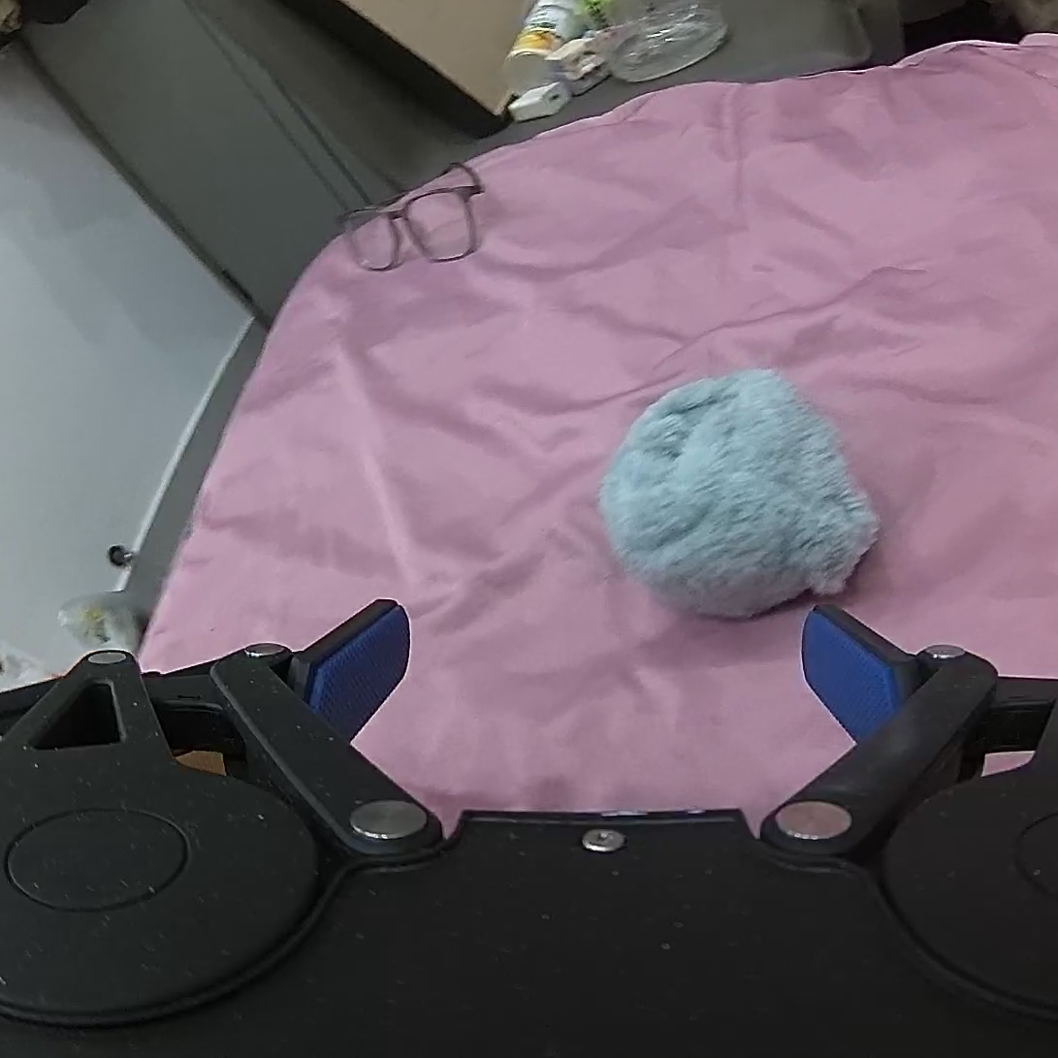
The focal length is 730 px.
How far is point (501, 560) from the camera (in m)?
0.314
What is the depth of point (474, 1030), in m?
0.035
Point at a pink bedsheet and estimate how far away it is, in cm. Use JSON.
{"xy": [971, 303], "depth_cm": 27.2}
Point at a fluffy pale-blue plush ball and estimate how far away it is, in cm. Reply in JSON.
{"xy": [738, 506], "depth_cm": 20.5}
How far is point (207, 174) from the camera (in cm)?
121.7
